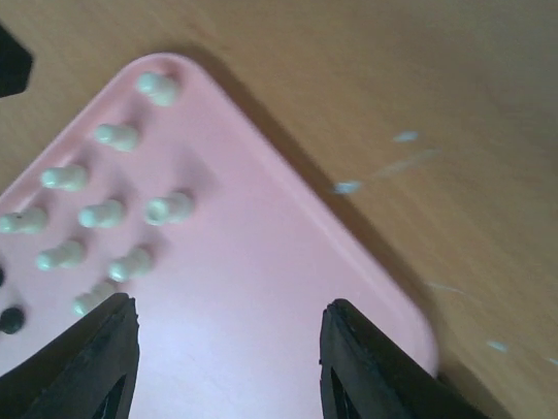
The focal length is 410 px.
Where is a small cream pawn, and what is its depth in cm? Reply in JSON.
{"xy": [70, 179], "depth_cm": 22.7}
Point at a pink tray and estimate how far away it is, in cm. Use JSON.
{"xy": [242, 282], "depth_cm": 21.5}
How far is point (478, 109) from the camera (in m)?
0.192
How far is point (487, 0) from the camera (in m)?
0.192
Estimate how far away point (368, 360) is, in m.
0.063
